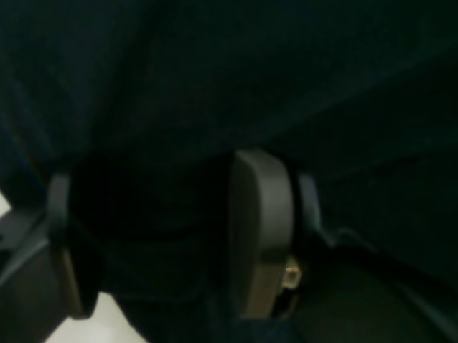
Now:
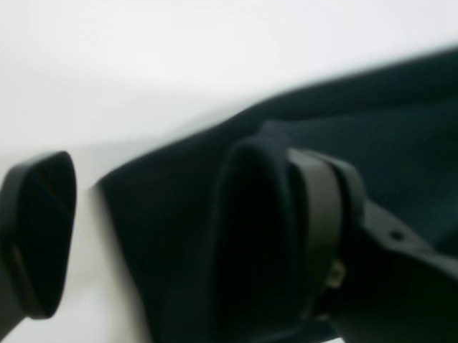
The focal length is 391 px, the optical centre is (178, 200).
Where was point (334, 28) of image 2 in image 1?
out of view
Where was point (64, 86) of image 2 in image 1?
out of view
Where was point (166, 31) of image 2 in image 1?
out of view
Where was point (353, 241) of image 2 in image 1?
on the gripper
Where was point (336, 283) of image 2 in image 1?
on the gripper
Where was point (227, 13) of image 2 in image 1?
out of view
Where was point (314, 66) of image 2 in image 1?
out of view
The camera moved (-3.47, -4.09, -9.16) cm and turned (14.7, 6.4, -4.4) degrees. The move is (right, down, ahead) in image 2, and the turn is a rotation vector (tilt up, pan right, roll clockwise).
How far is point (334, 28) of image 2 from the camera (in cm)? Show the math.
Same point in image 1: out of view, so can't triangulate
Depth ≈ 19.1 cm
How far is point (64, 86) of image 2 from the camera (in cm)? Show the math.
Same point in image 1: out of view, so can't triangulate
Depth ≈ 19.4 cm
